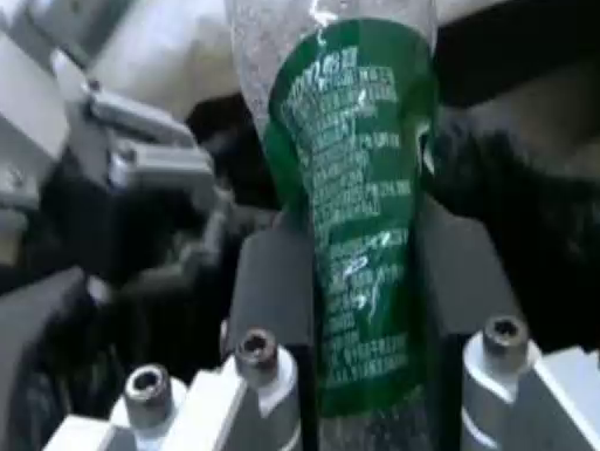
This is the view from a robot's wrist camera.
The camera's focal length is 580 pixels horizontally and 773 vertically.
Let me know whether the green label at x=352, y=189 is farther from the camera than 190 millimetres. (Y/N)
N.
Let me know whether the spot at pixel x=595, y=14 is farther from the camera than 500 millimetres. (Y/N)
Y.
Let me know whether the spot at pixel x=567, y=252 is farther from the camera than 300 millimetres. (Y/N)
N.
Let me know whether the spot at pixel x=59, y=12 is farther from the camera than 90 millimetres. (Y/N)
Y.
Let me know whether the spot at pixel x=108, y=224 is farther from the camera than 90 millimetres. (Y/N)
Y.
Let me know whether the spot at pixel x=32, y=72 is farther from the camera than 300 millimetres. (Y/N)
N.
